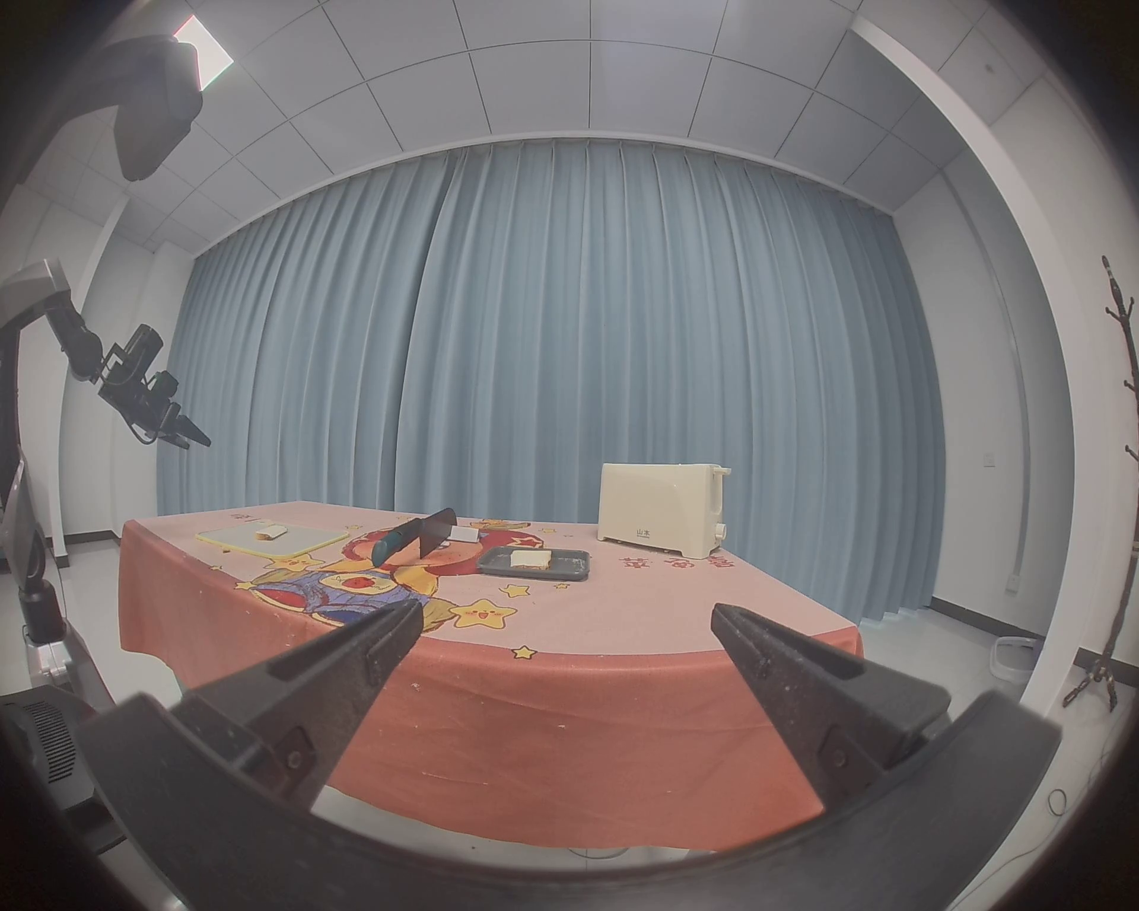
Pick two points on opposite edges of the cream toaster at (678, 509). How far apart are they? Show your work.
Physical size ≈ 23.4 cm
Edge pixels: (599, 504), (722, 512)
Size in pixels = √((722 − 599)² + (512 − 504)²) = 123 px
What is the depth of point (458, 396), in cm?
133.4
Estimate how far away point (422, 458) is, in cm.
132.9
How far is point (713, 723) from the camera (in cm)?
19.1
